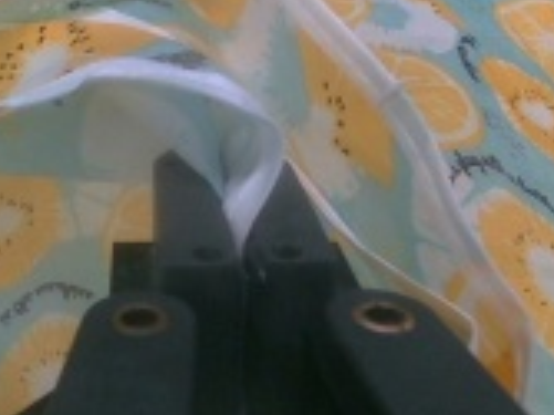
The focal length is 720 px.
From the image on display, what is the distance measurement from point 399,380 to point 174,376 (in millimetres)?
19

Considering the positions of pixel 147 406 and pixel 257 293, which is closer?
pixel 147 406

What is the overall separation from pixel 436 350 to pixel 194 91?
60mm

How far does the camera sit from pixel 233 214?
0.094 m

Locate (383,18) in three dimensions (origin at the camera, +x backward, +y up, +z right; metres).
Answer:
(-0.278, 0.072, 0.039)

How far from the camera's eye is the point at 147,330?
69 millimetres

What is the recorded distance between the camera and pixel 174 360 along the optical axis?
0.065 metres

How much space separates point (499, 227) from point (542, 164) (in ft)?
0.124

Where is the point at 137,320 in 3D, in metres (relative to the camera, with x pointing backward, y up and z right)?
(-0.072, -0.011, -0.014)

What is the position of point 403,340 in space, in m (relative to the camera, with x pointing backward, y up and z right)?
(-0.071, -0.012, 0.011)

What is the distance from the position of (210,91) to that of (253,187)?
0.073 feet

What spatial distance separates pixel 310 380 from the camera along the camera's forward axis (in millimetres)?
81

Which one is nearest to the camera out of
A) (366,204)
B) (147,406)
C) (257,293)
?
(147,406)

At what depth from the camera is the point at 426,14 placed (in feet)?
0.938

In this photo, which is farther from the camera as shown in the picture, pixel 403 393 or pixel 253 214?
pixel 253 214

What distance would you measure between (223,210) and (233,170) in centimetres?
1.6

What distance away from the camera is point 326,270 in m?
0.083

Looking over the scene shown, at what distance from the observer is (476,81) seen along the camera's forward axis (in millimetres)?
265

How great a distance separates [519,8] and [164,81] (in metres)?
0.231

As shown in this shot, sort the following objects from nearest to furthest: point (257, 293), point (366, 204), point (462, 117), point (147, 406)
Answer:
point (147, 406) < point (257, 293) < point (366, 204) < point (462, 117)

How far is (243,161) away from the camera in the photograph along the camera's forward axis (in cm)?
10.9

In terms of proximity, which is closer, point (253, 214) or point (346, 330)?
point (346, 330)

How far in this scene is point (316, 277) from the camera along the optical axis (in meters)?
0.082
